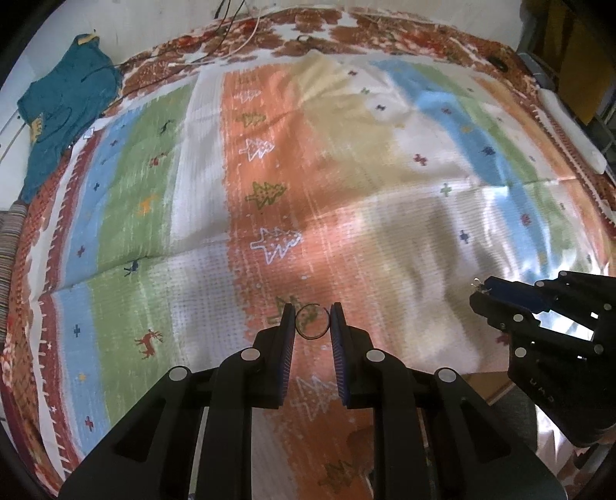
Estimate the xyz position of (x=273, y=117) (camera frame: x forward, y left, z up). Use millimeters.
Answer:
(282, 52, 186)

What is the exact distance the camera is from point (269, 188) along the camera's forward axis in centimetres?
23.7

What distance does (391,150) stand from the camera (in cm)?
25.5

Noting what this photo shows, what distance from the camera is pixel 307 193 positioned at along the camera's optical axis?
0.232 metres

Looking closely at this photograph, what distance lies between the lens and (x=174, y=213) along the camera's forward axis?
21.9 cm

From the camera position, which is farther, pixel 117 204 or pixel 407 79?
pixel 407 79

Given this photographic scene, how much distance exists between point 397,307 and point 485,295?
0.257ft

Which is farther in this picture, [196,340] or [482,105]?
[482,105]

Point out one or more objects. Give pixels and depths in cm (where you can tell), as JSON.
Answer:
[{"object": "striped bedspread", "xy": [200, 200], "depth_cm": 22.8}, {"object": "thin round ring", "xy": [313, 326]}, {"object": "teal garment", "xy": [61, 114]}, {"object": "white bolster", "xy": [570, 127]}, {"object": "earring", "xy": [476, 283]}]

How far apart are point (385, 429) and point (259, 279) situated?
164 mm

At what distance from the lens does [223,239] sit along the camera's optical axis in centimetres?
20.2

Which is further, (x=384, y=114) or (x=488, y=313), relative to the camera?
(x=384, y=114)

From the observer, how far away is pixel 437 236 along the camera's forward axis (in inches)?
8.46

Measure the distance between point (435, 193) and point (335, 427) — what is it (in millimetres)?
245

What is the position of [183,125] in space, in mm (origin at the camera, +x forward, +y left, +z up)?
(279, 193, 193)

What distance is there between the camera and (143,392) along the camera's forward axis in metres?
0.146

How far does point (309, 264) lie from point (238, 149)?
0.555ft

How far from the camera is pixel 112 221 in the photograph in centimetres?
21.7
